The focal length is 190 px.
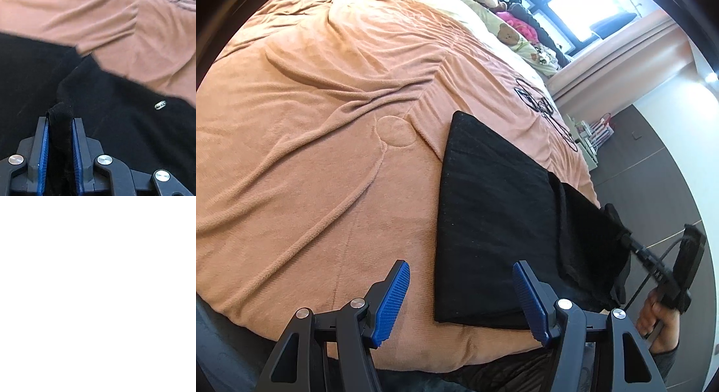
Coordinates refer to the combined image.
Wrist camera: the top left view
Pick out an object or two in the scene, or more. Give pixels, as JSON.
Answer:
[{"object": "small silver button", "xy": [160, 104]}]

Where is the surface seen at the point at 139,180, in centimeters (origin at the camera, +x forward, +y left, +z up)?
(7.6, -1.9, -3.4)

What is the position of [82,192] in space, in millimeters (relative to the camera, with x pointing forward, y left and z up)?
(69, 4, -36)

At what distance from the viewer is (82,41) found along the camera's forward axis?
1.061ft

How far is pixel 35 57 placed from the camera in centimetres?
25.5

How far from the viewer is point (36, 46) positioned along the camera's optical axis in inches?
10.48

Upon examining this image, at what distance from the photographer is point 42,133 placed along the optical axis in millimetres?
99

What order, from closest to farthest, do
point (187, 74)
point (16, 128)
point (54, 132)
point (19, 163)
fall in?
point (19, 163) → point (54, 132) → point (16, 128) → point (187, 74)

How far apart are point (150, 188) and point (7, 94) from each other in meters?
0.20

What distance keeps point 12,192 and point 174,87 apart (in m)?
0.31

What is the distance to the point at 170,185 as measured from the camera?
7.0cm

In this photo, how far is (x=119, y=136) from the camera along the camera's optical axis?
0.732ft

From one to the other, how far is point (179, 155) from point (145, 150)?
0.05 metres

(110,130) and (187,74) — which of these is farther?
(187,74)

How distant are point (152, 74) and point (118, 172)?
0.27 m

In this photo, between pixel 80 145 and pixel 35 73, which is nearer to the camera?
pixel 80 145

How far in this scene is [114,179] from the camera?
7.2 cm

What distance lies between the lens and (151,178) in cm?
7.6
